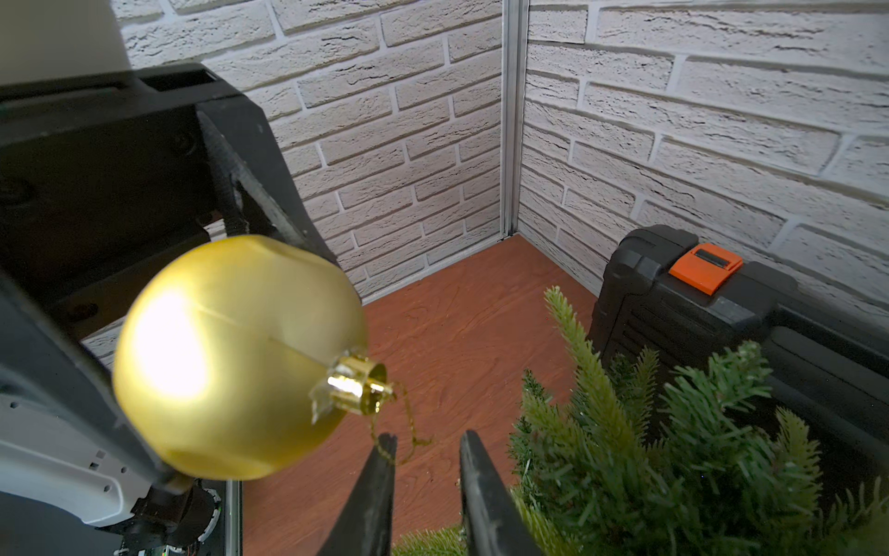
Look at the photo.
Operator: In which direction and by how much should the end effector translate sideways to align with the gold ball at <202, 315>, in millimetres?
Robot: Left: 43 mm.
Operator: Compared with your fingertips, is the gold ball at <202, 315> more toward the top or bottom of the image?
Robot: Top.
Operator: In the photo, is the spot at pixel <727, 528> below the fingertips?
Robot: Yes.
